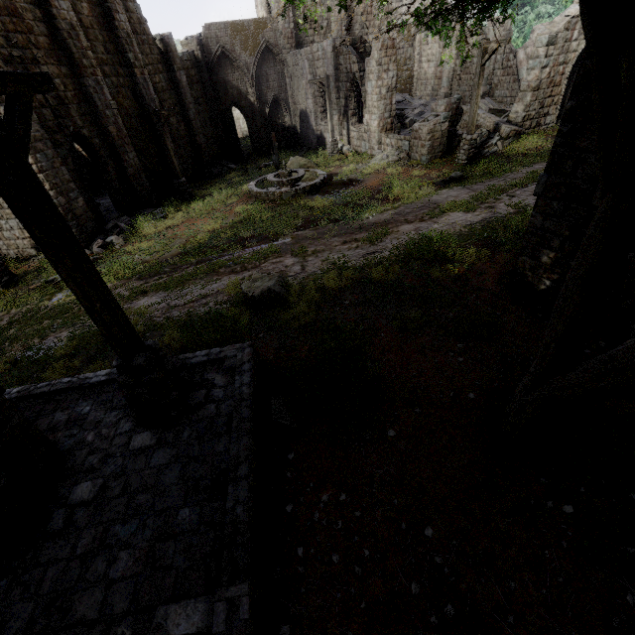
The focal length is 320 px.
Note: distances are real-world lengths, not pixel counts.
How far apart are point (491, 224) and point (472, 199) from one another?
2179 mm

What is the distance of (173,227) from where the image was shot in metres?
15.1

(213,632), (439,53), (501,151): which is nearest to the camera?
(213,632)

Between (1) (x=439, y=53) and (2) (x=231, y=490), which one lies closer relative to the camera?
(2) (x=231, y=490)

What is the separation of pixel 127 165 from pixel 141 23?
384 inches

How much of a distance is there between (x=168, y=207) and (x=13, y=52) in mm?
7436

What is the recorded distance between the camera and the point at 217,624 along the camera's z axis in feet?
10.5

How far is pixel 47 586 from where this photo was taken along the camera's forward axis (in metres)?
3.73

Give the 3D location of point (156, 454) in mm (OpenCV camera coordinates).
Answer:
(-2491, 2123, 4906)

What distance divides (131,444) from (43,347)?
6.11m

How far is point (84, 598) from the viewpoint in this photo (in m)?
3.60

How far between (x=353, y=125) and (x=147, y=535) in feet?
84.0

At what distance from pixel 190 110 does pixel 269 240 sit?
60.3ft

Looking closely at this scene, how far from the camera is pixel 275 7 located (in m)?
26.6

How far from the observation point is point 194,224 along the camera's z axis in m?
15.0

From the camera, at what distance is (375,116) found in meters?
19.5

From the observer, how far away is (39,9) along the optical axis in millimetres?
13109

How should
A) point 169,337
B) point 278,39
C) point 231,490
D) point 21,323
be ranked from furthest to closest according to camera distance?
point 278,39 > point 21,323 > point 169,337 > point 231,490

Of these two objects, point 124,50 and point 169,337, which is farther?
point 124,50

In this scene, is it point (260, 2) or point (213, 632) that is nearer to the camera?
point (213, 632)

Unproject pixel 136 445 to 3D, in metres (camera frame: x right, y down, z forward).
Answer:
(-2.87, 2.04, 5.03)

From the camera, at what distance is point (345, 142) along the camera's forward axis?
24281 millimetres

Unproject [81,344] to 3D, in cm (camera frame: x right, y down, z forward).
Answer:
(-634, 73, 854)
